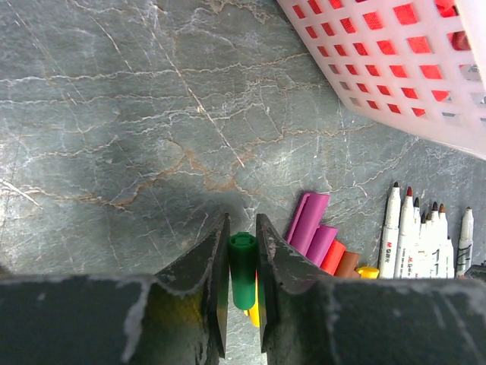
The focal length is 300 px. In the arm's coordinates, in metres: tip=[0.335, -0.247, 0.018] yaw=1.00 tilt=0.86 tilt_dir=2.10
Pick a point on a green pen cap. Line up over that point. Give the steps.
Green pen cap: at (241, 243)
Spot straight below the gripper: (237, 217)
Error right in the picture ~ -0.010 m
Error up in the picture ~ -0.004 m
Picture right, in the arm's axes = (cos(yaw), sin(yaw)) = (cos(1.00), sin(1.00)) = (0.540, 0.841)
Picture up, in the arm's axes = (-sin(yaw), cos(yaw)) = (-0.841, 0.540)
Move = error right * picture right + error up * picture up = -0.010 * (0.540, 0.841) + (-0.004) * (-0.841, 0.540) = (-0.002, -0.011) m
Goal = tip + move = (0.335, -0.247) + (-0.002, -0.011) = (0.333, -0.258) m
Length of the move = sqrt((-0.002)**2 + (-0.011)**2) = 0.011 m
Already lined up (within 0.02 m)? 0.011 < 0.02, so yes
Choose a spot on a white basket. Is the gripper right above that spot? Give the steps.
White basket: at (437, 106)
Spot straight below the gripper: (237, 217)
Error right in the picture ~ 0.042 m
Error up in the picture ~ 0.051 m
Picture right, in the arm's axes = (cos(yaw), sin(yaw)) = (cos(1.00), sin(1.00)) = (0.540, 0.841)
Picture up, in the arm's axes = (-sin(yaw), cos(yaw)) = (-0.841, 0.540)
Move = error right * picture right + error up * picture up = 0.042 * (0.540, 0.841) + 0.051 * (-0.841, 0.540) = (-0.020, 0.063) m
Goal = tip + move = (0.335, -0.247) + (-0.020, 0.063) = (0.315, -0.184) m
Length of the move = sqrt((-0.020)**2 + 0.063**2) = 0.066 m
Lined up (within 0.02 m)? 0.066 >= 0.02, so no
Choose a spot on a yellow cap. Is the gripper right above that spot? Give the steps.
Yellow cap: at (363, 271)
Spot straight below the gripper: (237, 217)
Error right in the picture ~ 0.093 m
Error up in the picture ~ -0.049 m
Picture right, in the arm's axes = (cos(yaw), sin(yaw)) = (cos(1.00), sin(1.00)) = (0.540, 0.841)
Picture up, in the arm's axes = (-sin(yaw), cos(yaw)) = (-0.841, 0.540)
Move = error right * picture right + error up * picture up = 0.093 * (0.540, 0.841) + (-0.049) * (-0.841, 0.540) = (0.091, 0.052) m
Goal = tip + move = (0.335, -0.247) + (0.091, 0.052) = (0.426, -0.195) m
Length of the move = sqrt(0.091**2 + 0.052**2) = 0.105 m
Lined up (within 0.02 m)? 0.105 >= 0.02, so no
